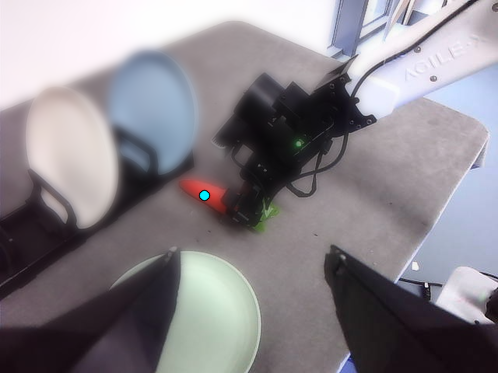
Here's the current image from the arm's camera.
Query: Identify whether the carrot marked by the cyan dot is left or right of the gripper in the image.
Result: left
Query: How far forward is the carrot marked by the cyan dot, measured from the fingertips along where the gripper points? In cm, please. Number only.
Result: 41.2
